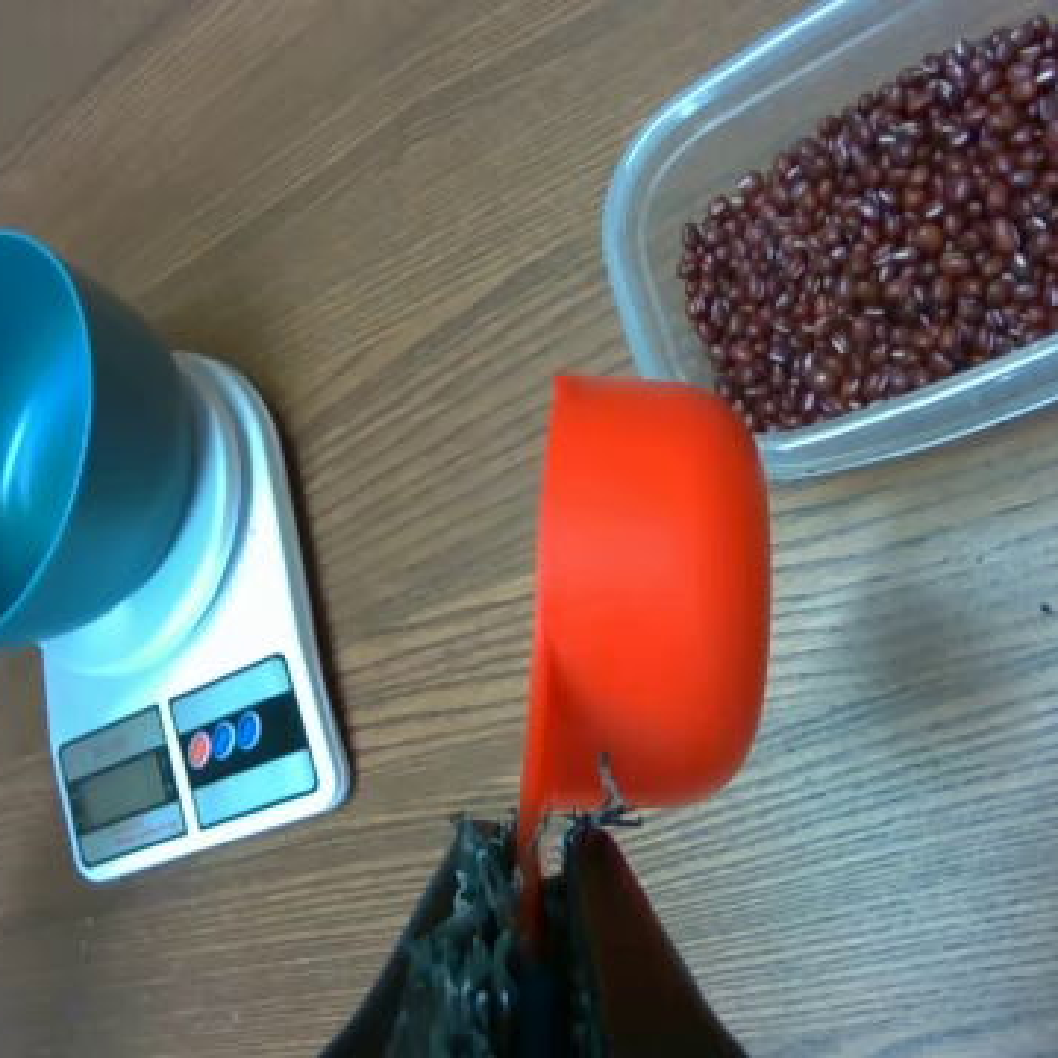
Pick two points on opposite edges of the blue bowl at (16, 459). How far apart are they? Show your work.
Real span ≈ 15.2 cm
Opposite edges: (0, 233), (26, 640)
Span in the image = sqrt((26 - 0)^2 + (640 - 233)^2) = 408 px
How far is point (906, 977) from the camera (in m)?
0.269
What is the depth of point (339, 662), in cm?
38.6
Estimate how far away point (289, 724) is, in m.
0.370
